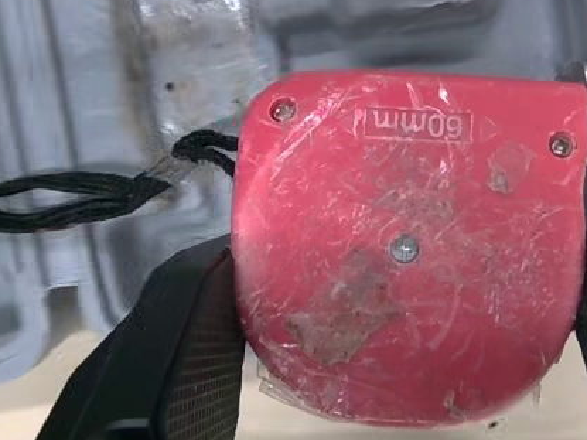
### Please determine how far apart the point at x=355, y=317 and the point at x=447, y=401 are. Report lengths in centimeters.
1.9 cm

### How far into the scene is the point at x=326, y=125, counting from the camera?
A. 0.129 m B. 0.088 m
B. 0.088 m

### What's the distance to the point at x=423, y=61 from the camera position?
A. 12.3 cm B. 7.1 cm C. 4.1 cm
A. 12.3 cm

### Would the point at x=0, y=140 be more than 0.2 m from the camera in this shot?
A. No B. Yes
A. No

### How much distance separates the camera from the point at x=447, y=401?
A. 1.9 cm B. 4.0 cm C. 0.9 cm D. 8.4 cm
D. 8.4 cm

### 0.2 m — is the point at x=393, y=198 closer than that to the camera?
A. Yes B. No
A. Yes

